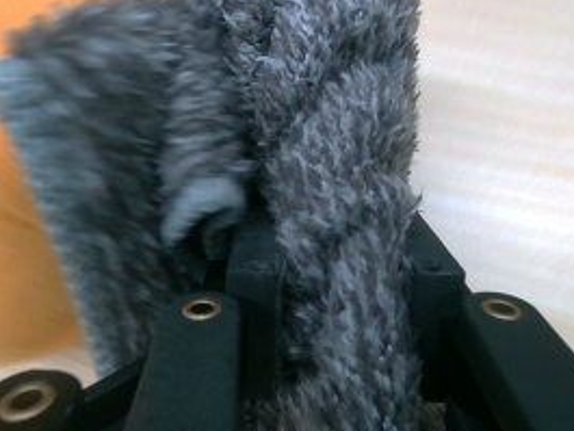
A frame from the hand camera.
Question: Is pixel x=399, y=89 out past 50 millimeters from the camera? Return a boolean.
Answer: True

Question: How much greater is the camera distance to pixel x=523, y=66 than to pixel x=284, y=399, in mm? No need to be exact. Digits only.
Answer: 119

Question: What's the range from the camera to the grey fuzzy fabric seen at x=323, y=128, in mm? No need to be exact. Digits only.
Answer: 82

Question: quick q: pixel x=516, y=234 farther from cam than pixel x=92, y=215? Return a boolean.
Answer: True

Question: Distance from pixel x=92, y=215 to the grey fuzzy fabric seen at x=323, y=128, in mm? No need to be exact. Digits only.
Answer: 45

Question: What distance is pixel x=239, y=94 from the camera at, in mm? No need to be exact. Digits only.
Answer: 90

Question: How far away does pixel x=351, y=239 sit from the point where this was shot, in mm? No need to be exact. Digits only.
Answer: 78

